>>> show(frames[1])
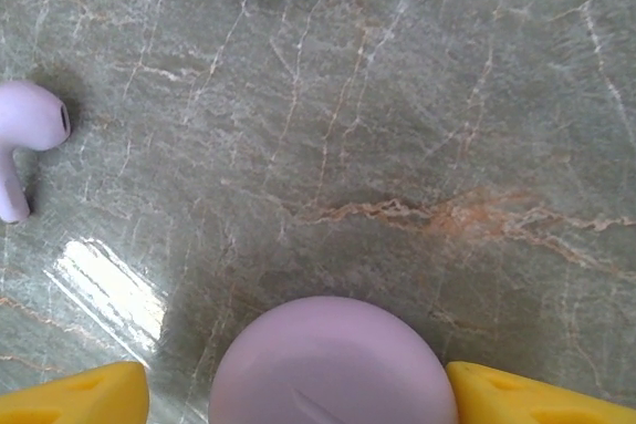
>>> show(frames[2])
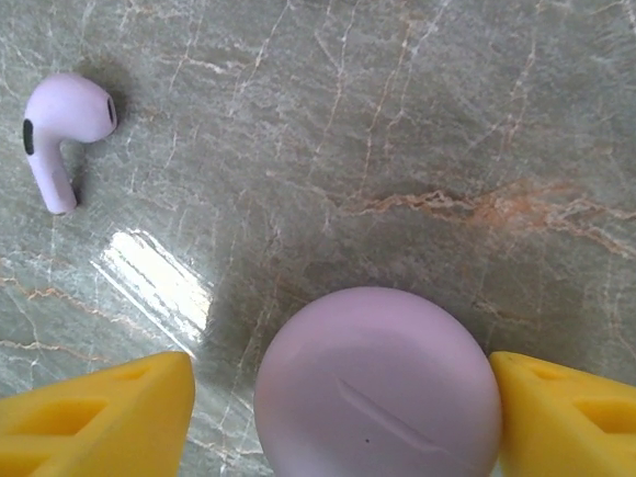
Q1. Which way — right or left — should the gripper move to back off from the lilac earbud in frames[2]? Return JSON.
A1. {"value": "right"}

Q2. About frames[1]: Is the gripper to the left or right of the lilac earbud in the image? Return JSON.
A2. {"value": "right"}

